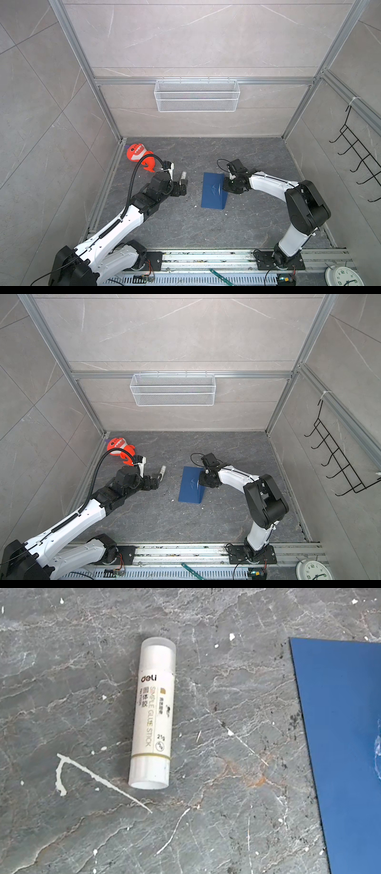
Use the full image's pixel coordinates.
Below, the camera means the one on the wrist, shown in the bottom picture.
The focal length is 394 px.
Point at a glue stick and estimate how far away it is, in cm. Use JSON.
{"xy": [153, 714], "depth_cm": 25.7}
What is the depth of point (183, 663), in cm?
30.6
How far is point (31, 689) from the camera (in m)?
0.27
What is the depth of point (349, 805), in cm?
29.7
